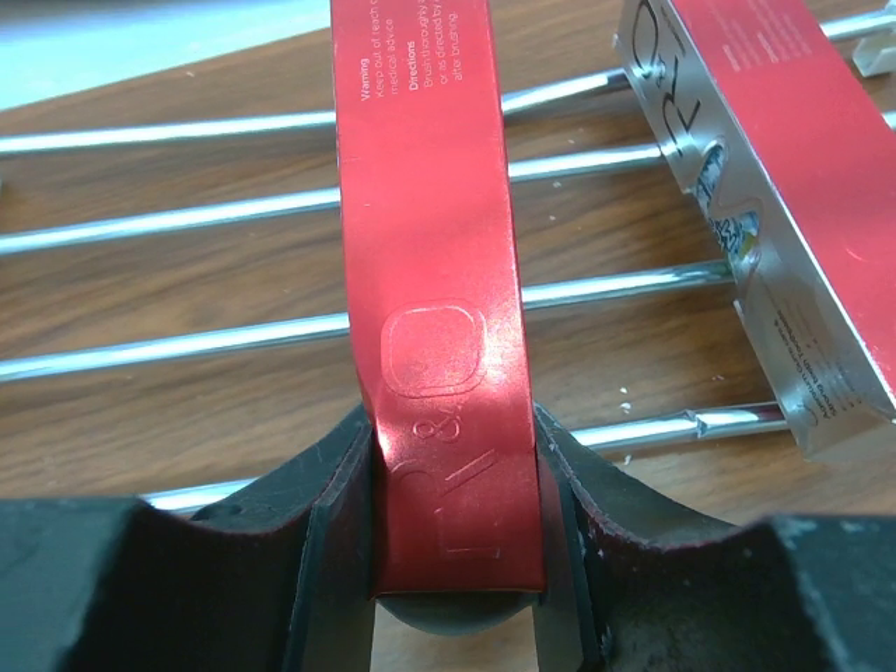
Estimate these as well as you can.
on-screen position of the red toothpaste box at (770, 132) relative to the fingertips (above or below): above
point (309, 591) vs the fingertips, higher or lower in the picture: lower
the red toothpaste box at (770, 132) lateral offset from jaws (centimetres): right: 9
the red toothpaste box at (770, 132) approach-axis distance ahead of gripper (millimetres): 68
